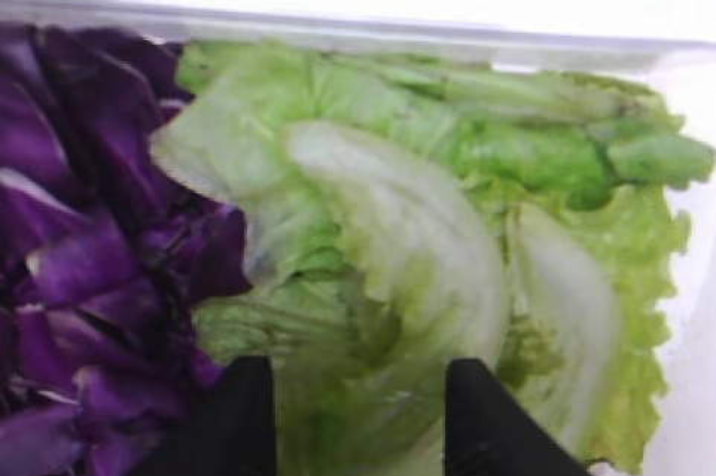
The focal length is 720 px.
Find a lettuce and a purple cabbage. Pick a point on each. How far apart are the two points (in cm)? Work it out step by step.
Lettuce: at (430, 281), depth ≈ 12.1 cm
Purple cabbage: at (24, 281), depth ≈ 14.3 cm
Offset across the image ≈ 7.8 cm
Depth offset = 14.3 − 12.1 = 2.2 cm
Straight-line distance = √(offset across the image² + depth offset²) = √(7.8² + 2.2²) = 8.1 cm
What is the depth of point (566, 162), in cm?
12.3
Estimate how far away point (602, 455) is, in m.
0.139
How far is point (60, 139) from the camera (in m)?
0.123
